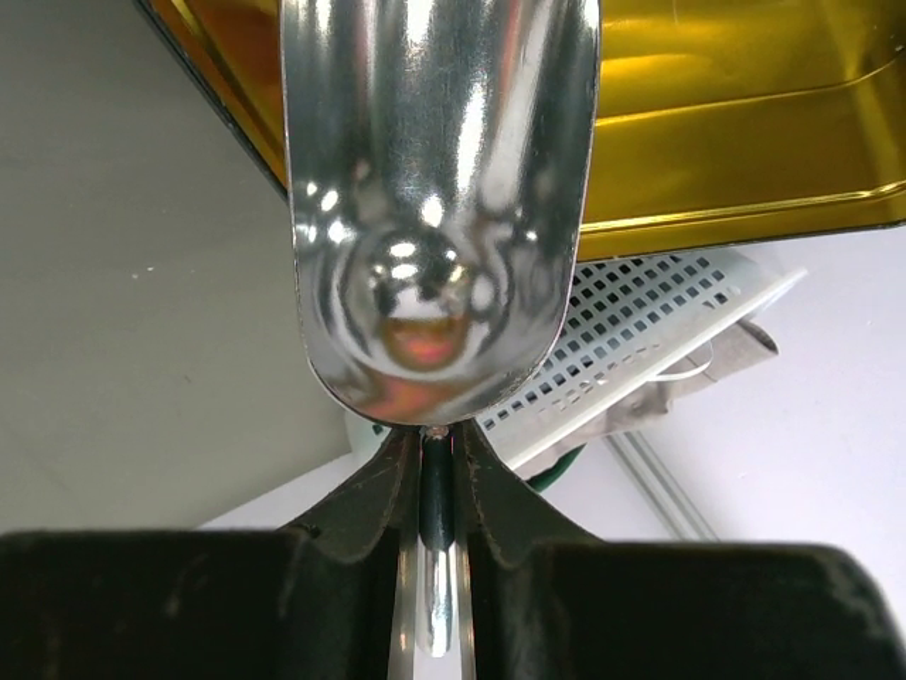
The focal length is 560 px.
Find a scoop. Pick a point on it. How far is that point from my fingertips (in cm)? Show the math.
Where the fingertips would meet: at (439, 420), depth ≈ 14.9 cm
Scoop: at (439, 184), depth ≈ 10.1 cm
Forward = object depth - fingertip depth = 10.1 - 14.9 = -4.8 cm
Right of the fingertips ≈ 0.1 cm
Down from the fingertips ≈ -4.9 cm
Straight-line distance = sqrt(forward^2 + right^2 + down^2) = sqrt((-4.8)^2 + 0.1^2 + (-4.9)^2) = 6.9 cm
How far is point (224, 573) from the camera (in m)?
0.033
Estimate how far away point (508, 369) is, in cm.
11.8
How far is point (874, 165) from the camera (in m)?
0.159
